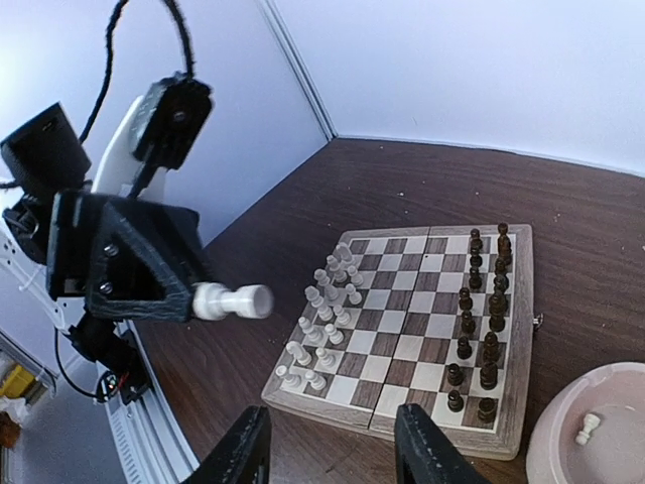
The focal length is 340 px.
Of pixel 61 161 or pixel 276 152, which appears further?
pixel 276 152

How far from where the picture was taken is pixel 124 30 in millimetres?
554

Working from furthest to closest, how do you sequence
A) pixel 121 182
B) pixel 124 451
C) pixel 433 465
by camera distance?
pixel 124 451 > pixel 121 182 > pixel 433 465

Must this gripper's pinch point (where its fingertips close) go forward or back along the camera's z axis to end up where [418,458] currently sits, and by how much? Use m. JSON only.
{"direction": "back", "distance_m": 0.021}

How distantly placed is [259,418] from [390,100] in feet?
2.510

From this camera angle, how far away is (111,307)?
0.150 meters

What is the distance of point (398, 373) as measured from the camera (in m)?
0.329

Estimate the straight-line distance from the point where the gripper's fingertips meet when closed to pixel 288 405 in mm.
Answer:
294

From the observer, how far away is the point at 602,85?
371mm

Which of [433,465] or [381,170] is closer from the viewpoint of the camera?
[433,465]

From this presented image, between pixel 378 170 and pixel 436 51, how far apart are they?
27.3cm

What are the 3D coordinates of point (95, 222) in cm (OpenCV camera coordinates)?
(-12.4, -0.9, 15.4)

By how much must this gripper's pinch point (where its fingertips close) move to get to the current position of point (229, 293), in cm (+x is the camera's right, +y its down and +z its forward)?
(-4.1, -3.3, 4.1)

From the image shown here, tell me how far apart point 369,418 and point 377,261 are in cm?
22.0

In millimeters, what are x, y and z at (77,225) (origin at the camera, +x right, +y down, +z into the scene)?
(-135, -8, 150)

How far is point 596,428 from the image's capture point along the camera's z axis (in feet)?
0.684

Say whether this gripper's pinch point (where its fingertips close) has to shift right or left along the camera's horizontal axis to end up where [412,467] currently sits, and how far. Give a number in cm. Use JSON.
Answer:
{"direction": "right", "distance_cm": 2.2}

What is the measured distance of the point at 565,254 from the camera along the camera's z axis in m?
0.363

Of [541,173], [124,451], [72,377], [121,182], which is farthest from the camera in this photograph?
[72,377]

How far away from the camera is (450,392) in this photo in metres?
0.266

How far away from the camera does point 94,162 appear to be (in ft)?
1.952

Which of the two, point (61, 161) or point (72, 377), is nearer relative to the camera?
point (61, 161)

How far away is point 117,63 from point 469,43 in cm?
70.6

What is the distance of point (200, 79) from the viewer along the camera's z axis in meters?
0.703

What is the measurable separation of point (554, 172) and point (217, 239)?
706mm

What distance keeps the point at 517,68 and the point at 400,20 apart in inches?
9.63

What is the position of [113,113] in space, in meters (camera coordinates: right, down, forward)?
(-0.456, -0.268, 0.596)
